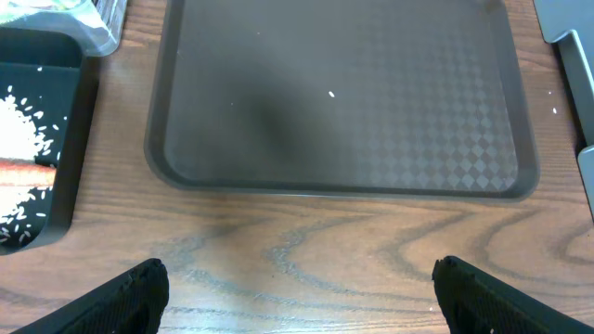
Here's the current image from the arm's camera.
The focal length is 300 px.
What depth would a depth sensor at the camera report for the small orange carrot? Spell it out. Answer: twenty-five centimetres
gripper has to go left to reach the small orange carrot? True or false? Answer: true
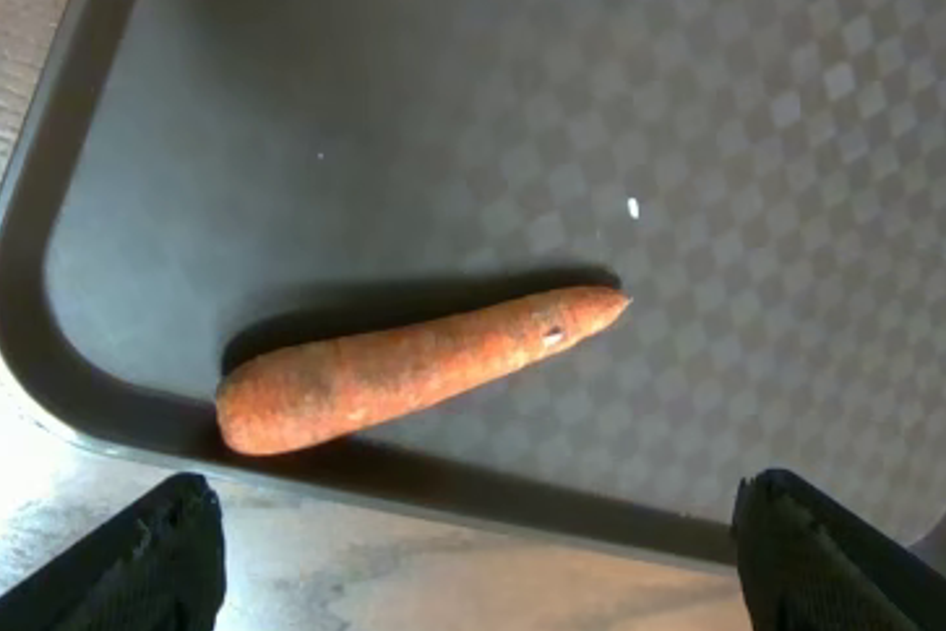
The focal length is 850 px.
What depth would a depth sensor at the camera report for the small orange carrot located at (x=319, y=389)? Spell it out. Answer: twenty-three centimetres
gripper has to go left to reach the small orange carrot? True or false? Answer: true
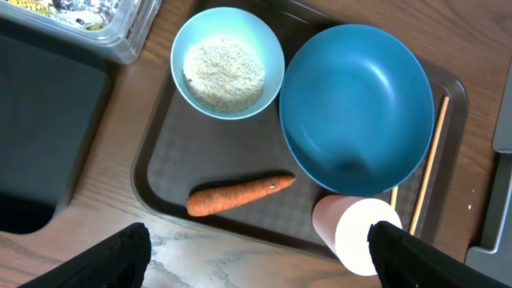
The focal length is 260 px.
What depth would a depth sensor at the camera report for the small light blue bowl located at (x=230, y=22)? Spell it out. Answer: twenty-nine centimetres
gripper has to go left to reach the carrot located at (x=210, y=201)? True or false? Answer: true
